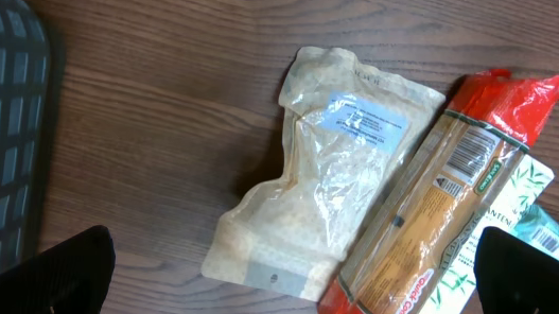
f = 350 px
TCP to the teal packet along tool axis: 0.176 m
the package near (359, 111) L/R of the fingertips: Right
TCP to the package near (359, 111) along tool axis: 0.189 m
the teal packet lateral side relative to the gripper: Right
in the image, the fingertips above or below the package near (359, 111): Below
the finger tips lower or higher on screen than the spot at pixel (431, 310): Higher
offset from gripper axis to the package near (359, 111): Right: 0.058 m and down: 0.042 m
